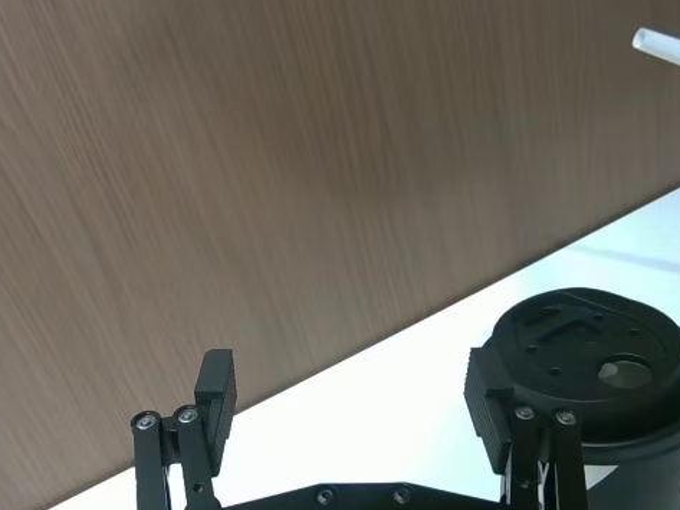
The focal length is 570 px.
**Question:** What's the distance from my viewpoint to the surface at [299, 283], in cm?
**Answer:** 41.2

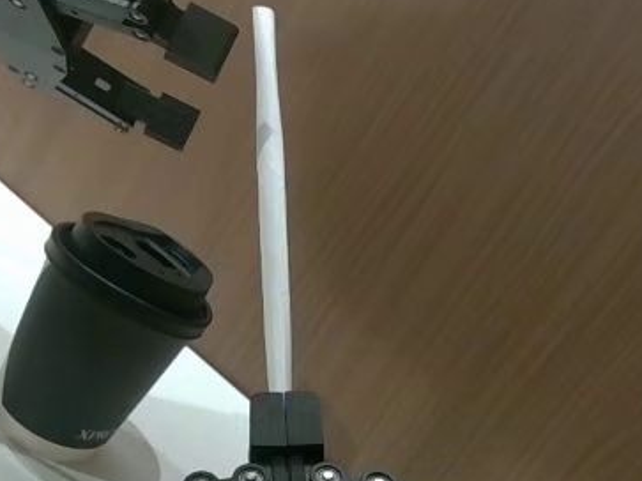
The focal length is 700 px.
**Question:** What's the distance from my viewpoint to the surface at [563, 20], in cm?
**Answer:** 48.2

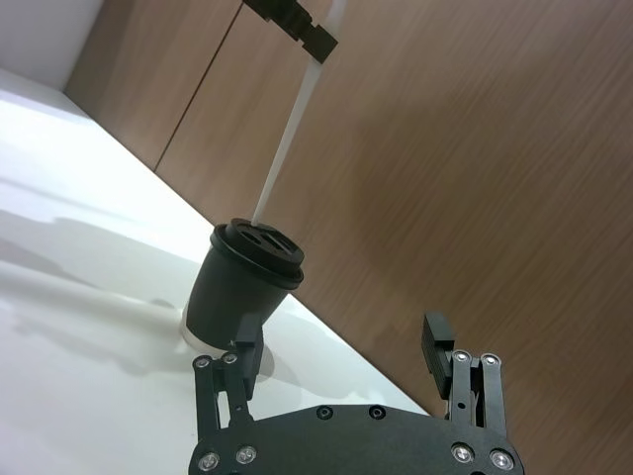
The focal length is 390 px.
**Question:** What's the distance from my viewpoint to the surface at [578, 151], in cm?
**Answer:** 42.1

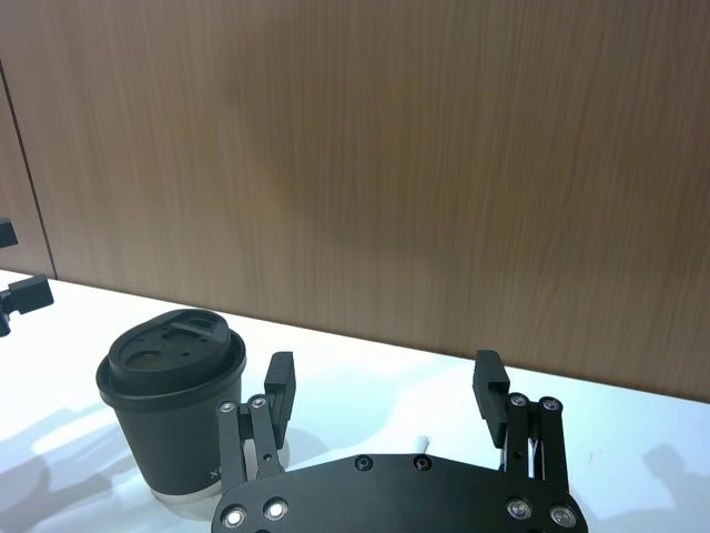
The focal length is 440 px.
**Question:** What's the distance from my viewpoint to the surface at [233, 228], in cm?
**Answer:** 49.0

